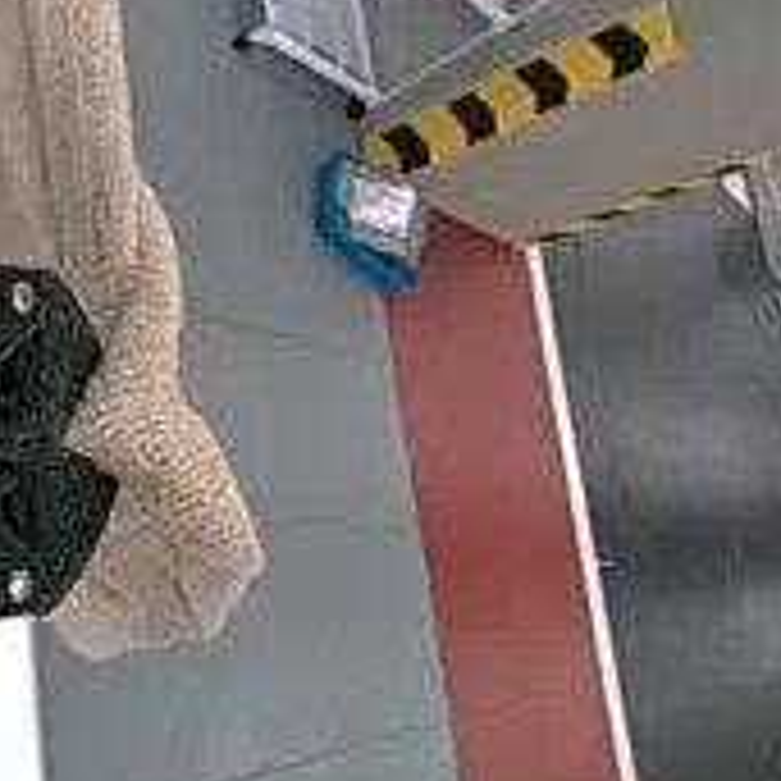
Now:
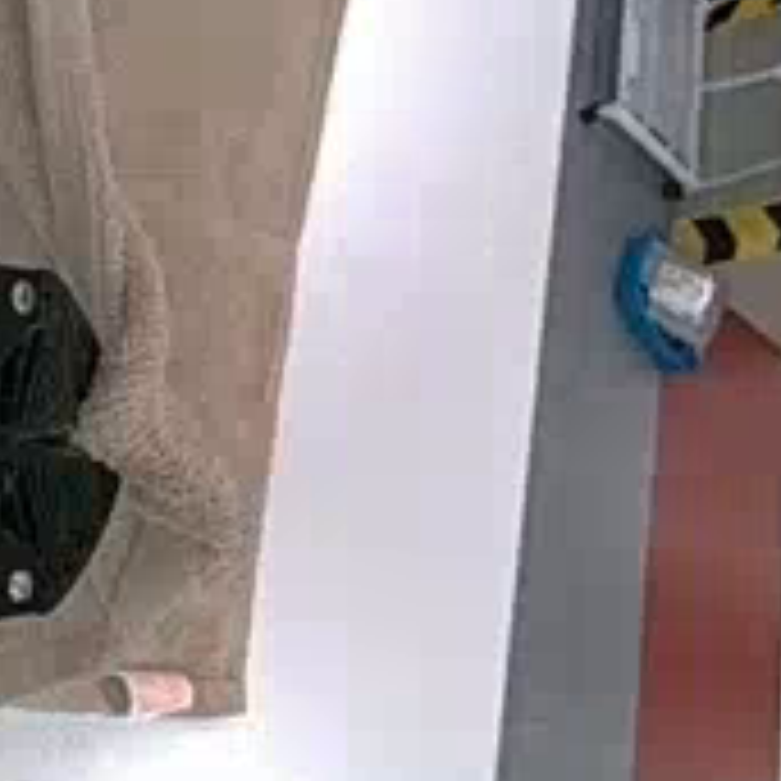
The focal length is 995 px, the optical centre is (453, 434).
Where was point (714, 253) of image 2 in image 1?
[410, 162]
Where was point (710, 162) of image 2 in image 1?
[386, 71]
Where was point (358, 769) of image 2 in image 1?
out of view
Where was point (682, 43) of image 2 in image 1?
out of view
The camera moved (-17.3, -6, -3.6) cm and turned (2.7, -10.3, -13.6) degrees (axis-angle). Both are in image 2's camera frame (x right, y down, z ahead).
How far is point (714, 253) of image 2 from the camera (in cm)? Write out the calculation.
Same point in image 1: (410, 162)
Lens distortion: small
With the camera's turn undone = (410, 162) rotated by (-2.7, 10.3, 13.6) degrees = (648, 227)
Shift in x = 648 - 714 = -66 px
Pixels from centre = 648 - 453 = 195 px
Depth = (focal length · move right - pixels from centre · move ahead) / shift = (995 · (-17.3) - 195 · (-3.6)) / (-66) = (-17213.5 - (-702)) / (-66) = -16511.5 / (-66) = 250.2 cm
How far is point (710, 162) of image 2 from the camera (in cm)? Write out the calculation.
Same point in image 1: (386, 71)
Lens distortion: small
With the camera's turn undone = (386, 71) rotated by (-2.7, 10.3, 13.6) degrees = (645, 135)
Shift in x = 645 - 710 = -65 px
Pixels from centre = 645 - 453 = 192 px
Depth = (focal length · move right - pixels from centre · move ahead) / shift = (995 · (-17.3) - 192 · (-3.6)) / (-65) = (-17213.5 - (-691.2)) / (-65) = -16522.3 / (-65) = 254.2 cm
